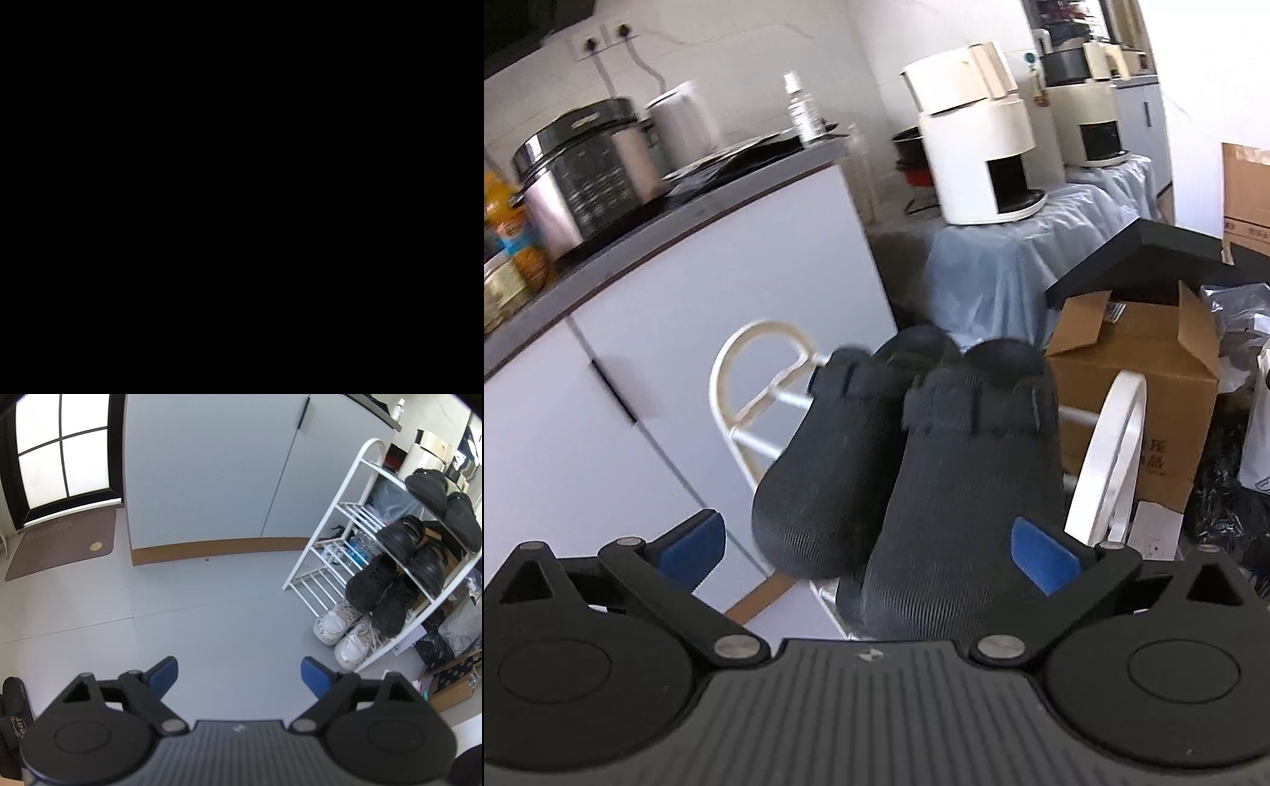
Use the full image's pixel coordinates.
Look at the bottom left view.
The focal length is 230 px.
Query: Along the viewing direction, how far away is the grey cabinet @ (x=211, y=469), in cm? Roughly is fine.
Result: 55cm
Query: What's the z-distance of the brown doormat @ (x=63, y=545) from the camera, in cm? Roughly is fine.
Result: 73cm
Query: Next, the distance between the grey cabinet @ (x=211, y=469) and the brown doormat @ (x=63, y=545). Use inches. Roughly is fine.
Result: 29in
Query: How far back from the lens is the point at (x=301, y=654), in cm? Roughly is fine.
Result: 68cm
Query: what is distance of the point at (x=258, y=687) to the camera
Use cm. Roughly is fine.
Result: 59cm
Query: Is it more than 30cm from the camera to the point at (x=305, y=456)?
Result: Yep
